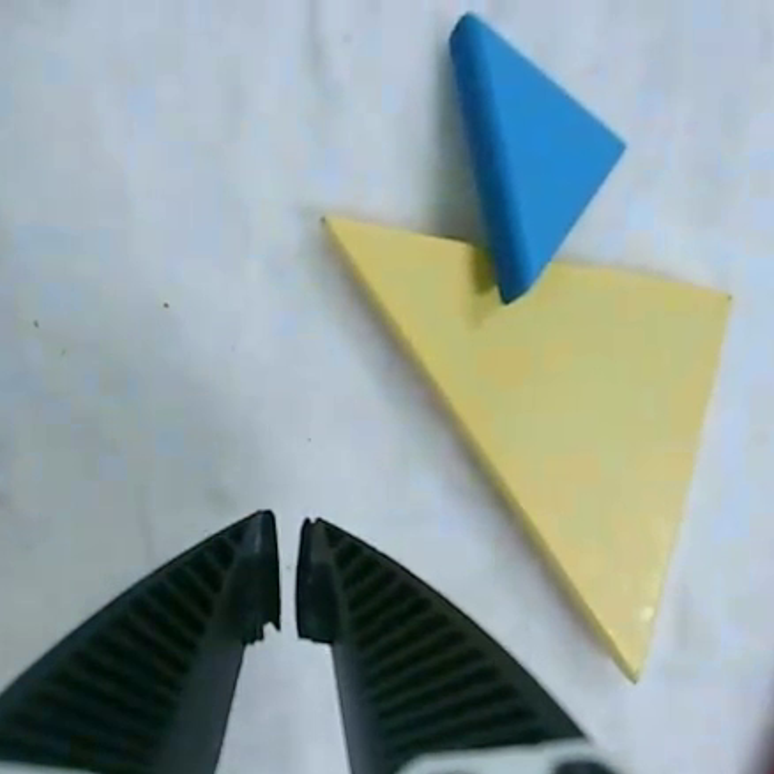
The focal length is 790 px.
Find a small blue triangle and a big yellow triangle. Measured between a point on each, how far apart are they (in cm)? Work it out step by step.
Small blue triangle: at (531, 151), depth ≈ 13.0 cm
Big yellow triangle: at (562, 416), depth ≈ 14.1 cm
Difference in the image plane ≈ 4.4 cm
Depth difference = 14.1 - 13.0 = 1.1 cm
Total distance = √(difference in the image plane² + depth difference²) = √(4.4² + 1.1²) = 4.5 cm
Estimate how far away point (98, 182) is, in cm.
13.9
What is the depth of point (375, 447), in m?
0.147
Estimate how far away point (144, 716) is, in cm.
8.8
